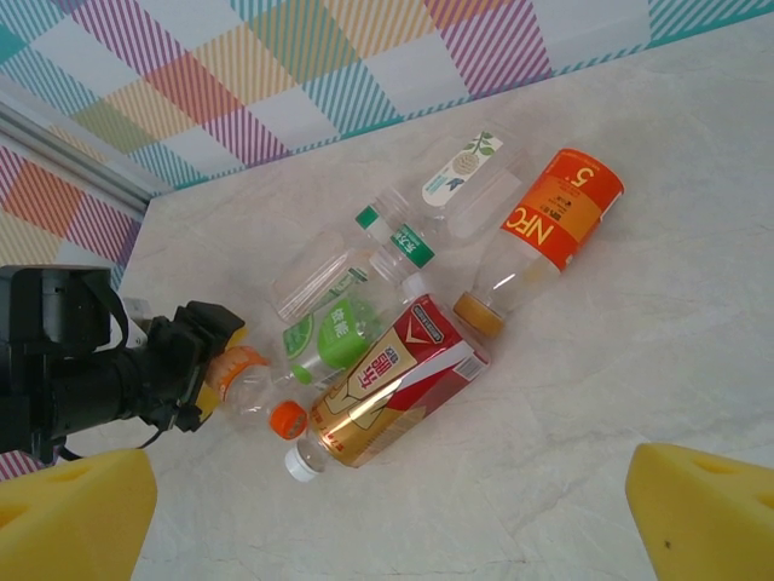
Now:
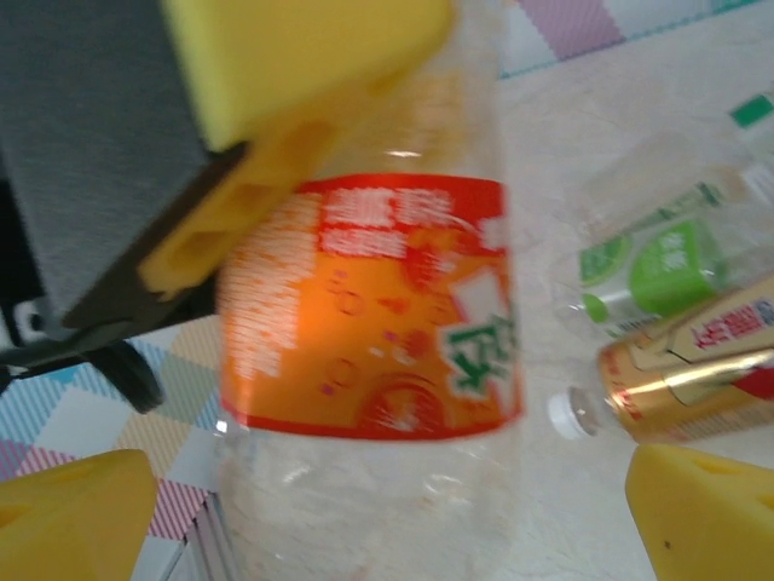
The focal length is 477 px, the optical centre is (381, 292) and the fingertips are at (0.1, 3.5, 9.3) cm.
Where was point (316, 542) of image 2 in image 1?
out of view
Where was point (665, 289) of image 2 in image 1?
[341, 350]
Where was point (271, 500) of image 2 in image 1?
out of view
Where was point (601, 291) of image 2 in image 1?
[302, 360]
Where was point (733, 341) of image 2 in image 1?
[379, 378]
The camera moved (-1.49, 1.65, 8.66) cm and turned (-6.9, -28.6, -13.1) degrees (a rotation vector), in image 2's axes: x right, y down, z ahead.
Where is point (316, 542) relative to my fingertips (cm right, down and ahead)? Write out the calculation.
Match in image 1: out of view, so can't triangulate
Depth ≈ 8.0 cm
Right of the camera = (x - centre x) * depth / focal length = (316 - 381) * 8.0 / 477 = -1.1 cm
Down from the camera = (y - centre y) * depth / focal length = (542 - 292) * 8.0 / 477 = 4.2 cm
Offset = (right, down, depth) - fingertips = (-1.1, 4.2, 8.0) - (0.1, 3.5, 9.3) = (-1.2, 0.7, -1.3) cm
Between the fingers? yes
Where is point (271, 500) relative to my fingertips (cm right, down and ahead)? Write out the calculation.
Match in image 1: out of view, so can't triangulate
Depth ≈ 7.9 cm
Right of the camera = (x - centre x) * depth / focal length = (271 - 381) * 7.9 / 477 = -1.8 cm
Down from the camera = (y - centre y) * depth / focal length = (500 - 292) * 7.9 / 477 = 3.4 cm
Offset = (right, down, depth) - fingertips = (-1.8, 3.4, 7.9) - (0.1, 3.5, 9.3) = (-1.9, -0.1, -1.4) cm
Between the fingers? yes
